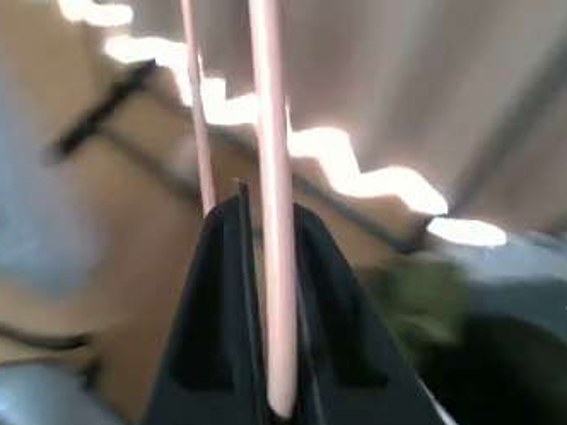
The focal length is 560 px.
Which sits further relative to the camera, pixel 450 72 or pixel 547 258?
pixel 450 72

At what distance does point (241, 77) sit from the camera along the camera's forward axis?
1.239 metres

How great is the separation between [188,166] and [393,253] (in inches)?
19.14

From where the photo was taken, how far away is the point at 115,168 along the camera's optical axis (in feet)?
4.066

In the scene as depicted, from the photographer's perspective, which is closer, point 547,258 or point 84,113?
point 547,258

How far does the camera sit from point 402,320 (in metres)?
0.631

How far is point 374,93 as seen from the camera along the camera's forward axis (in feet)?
3.448

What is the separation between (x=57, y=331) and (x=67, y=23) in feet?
2.707

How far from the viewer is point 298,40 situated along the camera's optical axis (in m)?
1.060

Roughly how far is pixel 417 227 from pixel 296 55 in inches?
17.50

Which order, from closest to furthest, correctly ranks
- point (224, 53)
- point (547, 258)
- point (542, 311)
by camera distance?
point (547, 258) → point (542, 311) → point (224, 53)

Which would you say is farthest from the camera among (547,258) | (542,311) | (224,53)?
(224,53)

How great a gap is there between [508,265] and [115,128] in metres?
0.906

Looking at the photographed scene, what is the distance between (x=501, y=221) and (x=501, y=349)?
25.9cm

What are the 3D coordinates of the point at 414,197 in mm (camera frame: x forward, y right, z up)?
(1236, 277, 31)

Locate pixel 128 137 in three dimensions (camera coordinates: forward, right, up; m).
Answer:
(1.278, -0.362, 0.175)

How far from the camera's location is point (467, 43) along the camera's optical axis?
2.901ft

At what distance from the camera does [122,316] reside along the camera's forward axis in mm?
1090

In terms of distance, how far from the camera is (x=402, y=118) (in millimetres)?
1080

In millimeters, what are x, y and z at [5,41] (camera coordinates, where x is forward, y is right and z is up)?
(1380, -715, 442)

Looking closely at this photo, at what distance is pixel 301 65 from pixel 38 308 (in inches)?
28.25

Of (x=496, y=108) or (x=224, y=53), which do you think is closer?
(x=496, y=108)

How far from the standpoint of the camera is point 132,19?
1295 millimetres
